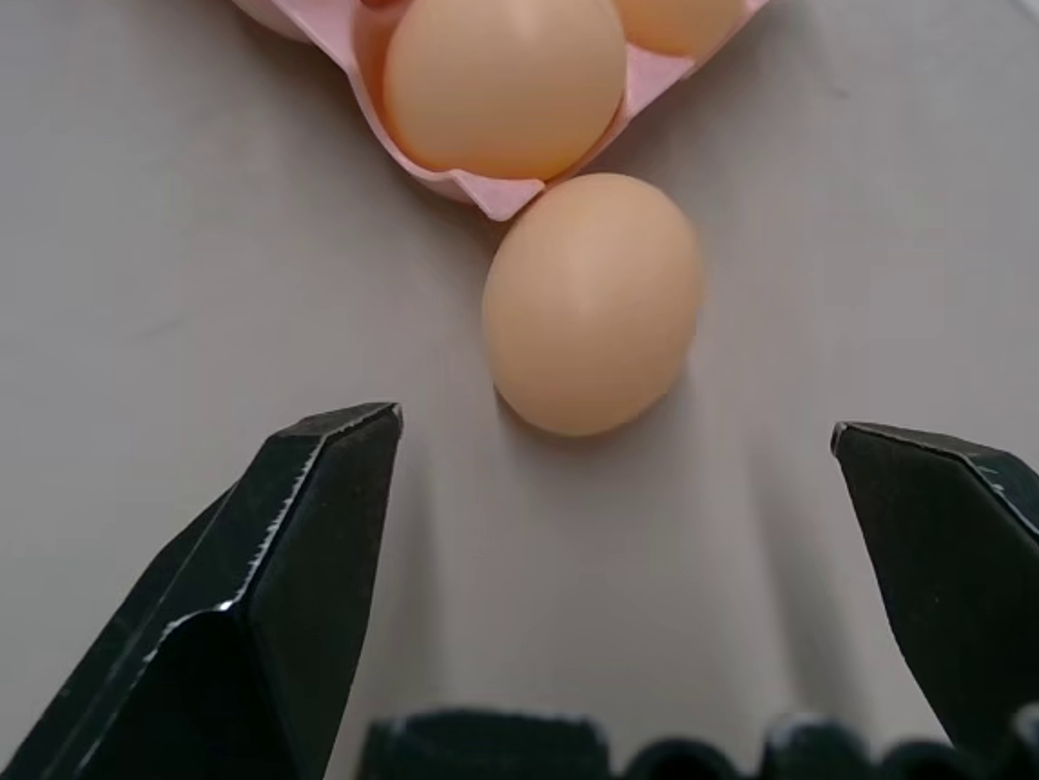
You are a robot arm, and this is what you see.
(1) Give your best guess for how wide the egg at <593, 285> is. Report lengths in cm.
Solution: 3.6 cm.
